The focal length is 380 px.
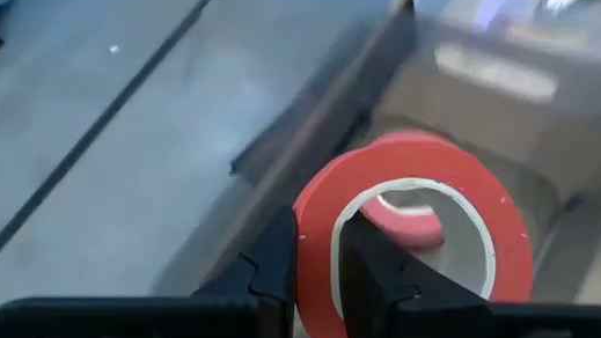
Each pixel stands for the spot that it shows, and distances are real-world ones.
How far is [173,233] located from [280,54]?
79.0 centimetres

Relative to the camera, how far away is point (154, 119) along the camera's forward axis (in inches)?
58.18

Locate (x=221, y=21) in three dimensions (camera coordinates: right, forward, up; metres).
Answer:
(-0.353, 1.635, 0.660)

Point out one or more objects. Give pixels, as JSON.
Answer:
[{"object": "red tape roll", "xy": [412, 241]}]

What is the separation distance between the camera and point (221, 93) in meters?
1.455

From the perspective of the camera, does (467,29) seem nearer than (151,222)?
Yes

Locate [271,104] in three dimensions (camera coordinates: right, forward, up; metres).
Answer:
(-0.110, 1.381, 0.238)

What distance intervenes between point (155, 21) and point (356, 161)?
192.3cm

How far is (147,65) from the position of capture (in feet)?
5.334

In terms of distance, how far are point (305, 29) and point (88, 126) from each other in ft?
3.308

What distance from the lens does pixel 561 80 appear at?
248 mm

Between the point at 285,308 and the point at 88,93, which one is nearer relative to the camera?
the point at 285,308

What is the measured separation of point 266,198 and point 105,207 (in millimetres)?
1329

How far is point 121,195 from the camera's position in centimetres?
136.0

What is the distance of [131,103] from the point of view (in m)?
1.549

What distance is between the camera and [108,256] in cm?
126.3

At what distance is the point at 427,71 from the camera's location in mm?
272

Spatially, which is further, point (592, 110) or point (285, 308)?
point (592, 110)
